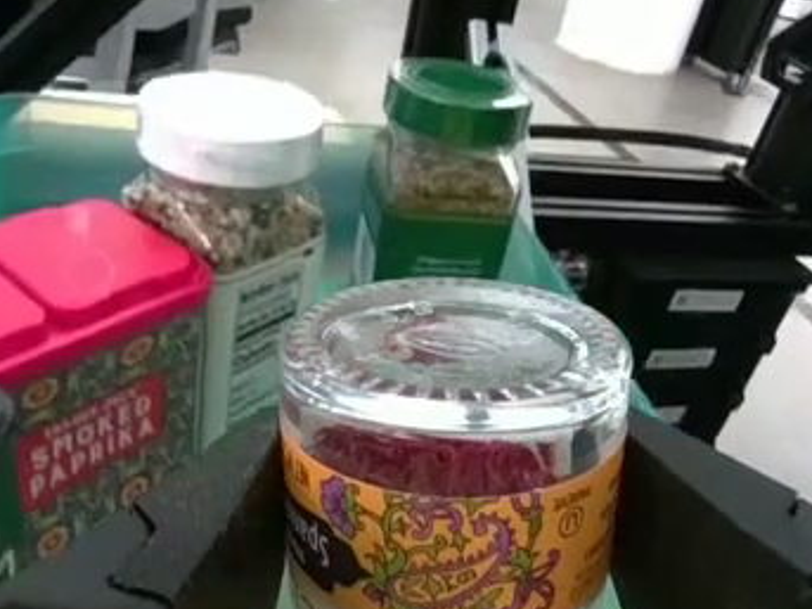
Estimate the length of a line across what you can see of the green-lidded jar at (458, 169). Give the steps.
Actual size ≈ 5.0 cm
Edges: (367, 166), (525, 172)
Apparent size = sqrt((525 - 367)^2 + (172 - 166)^2) = 158 px
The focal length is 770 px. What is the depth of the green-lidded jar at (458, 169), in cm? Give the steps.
Depth = focal length * actual size / apparent size = 770 * 5.0 / 158 = 24.4 cm
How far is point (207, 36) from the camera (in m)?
1.47
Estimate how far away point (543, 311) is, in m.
0.10
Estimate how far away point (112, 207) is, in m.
0.19
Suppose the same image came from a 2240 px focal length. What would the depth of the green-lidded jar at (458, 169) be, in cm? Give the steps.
Depth = focal length * actual size / apparent size = 2240 * 5.0 / 158 = 70.9 cm
